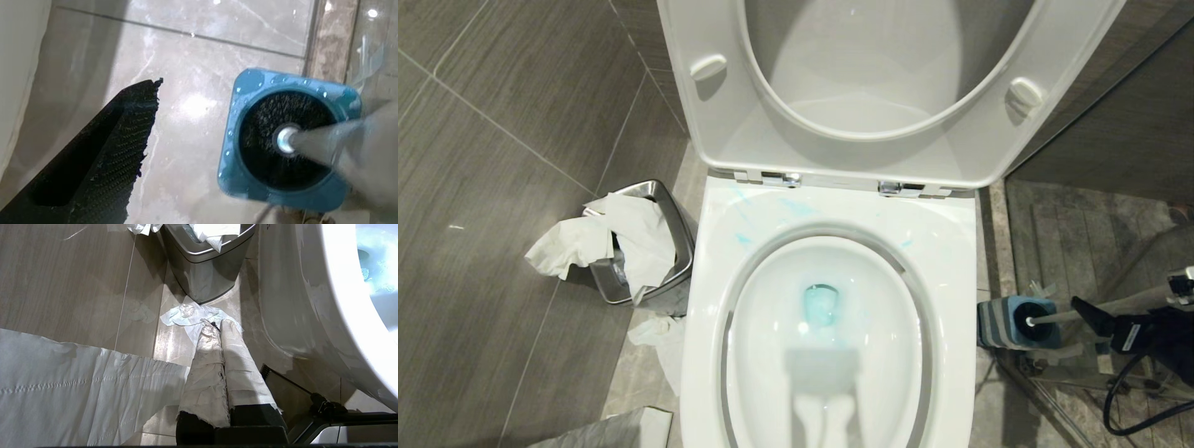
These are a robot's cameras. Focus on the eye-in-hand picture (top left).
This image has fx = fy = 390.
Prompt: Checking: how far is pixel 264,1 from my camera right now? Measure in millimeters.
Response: Maybe 465 mm.

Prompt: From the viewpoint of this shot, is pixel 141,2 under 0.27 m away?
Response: No

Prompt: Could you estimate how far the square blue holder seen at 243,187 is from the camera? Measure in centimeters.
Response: The camera is 30.2 cm from the square blue holder seen at 243,187.

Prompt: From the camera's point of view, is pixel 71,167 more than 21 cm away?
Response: No

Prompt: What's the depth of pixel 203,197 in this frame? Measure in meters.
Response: Looks like 0.477 m.

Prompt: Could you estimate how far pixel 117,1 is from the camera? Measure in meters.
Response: Roughly 0.500 m.

